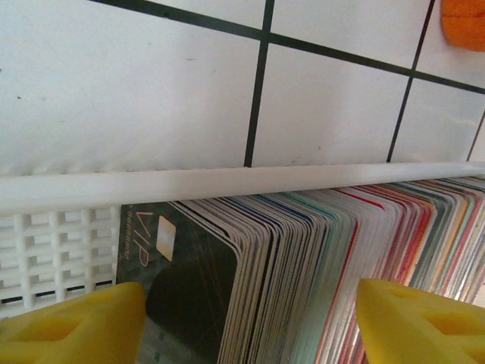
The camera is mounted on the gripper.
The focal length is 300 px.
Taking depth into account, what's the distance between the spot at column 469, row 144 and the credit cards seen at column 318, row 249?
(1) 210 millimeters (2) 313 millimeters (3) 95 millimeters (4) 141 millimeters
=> (1) 210 millimeters
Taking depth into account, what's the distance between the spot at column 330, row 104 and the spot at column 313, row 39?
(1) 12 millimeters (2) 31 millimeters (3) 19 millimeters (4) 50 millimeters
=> (2) 31 millimeters
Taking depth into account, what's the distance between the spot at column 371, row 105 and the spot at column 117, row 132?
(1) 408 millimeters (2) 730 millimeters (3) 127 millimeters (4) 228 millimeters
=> (3) 127 millimeters
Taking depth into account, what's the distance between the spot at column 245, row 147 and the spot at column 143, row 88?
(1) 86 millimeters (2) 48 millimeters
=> (2) 48 millimeters
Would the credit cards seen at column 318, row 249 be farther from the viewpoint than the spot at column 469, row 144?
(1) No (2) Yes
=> (1) No
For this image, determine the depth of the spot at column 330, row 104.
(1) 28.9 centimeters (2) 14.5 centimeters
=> (2) 14.5 centimeters
